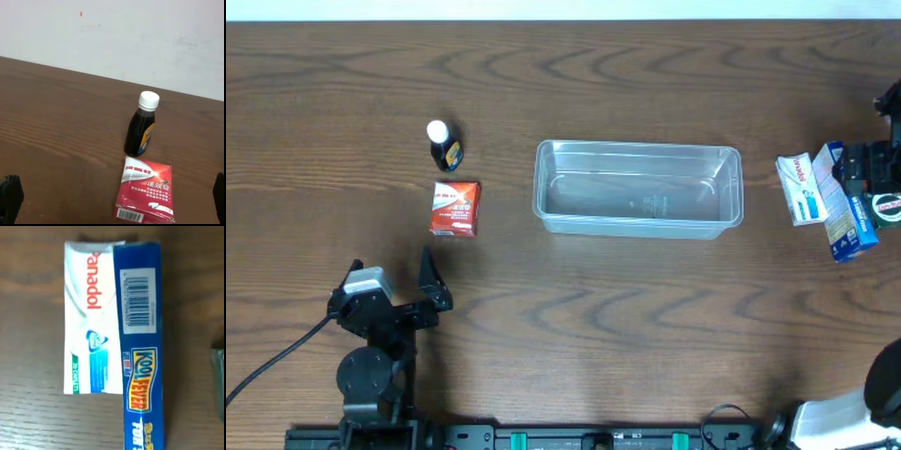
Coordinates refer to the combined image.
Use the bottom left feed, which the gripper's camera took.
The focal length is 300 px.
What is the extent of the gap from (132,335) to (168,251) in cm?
12.7

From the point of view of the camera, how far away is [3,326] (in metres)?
0.265

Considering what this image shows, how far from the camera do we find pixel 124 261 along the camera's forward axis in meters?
0.156

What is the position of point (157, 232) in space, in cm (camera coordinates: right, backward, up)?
(4.0, -25.1, 9.1)

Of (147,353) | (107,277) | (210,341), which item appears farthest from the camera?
(210,341)

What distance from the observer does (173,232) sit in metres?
0.250

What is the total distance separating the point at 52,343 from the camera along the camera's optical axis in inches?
10.35

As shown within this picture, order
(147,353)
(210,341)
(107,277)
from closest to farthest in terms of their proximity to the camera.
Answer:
1. (147,353)
2. (107,277)
3. (210,341)

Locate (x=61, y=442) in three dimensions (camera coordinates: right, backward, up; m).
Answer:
(-0.045, -0.267, -0.093)

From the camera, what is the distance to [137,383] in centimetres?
15.4

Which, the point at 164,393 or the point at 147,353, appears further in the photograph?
the point at 164,393

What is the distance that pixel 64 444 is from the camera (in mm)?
267

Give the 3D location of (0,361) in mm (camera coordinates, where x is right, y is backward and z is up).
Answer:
(-99, -267, -20)

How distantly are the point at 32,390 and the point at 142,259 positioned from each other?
167 millimetres

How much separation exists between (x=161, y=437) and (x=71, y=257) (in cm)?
15.0

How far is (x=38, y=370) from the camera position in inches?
10.45

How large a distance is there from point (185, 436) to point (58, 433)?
112mm

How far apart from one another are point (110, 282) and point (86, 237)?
5.8cm

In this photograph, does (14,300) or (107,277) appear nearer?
(107,277)

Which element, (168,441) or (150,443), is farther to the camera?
(168,441)

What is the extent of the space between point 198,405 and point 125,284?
5.90 inches

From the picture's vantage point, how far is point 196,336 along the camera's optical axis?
9.97 inches

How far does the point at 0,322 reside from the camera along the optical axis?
265 mm
